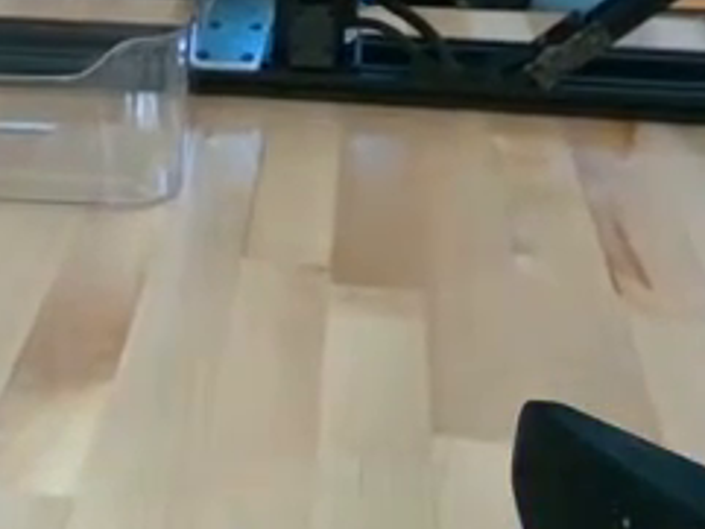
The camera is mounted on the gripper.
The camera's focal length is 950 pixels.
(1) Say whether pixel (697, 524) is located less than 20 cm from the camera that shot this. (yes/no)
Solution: yes
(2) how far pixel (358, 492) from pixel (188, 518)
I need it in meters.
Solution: 0.069 m
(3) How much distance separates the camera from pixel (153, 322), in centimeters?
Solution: 45.4 cm
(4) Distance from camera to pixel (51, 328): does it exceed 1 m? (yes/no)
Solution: no
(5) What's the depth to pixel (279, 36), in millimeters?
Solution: 660 mm
